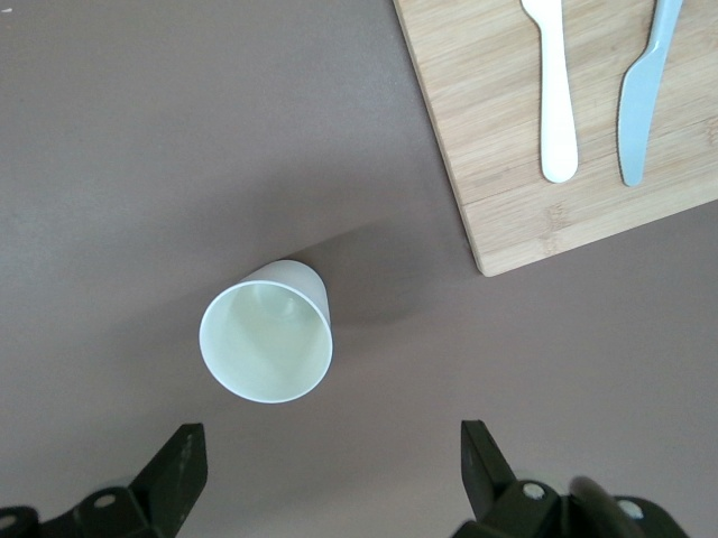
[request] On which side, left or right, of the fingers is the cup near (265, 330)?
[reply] left
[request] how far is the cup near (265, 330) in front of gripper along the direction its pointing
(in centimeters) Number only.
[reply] 15.1
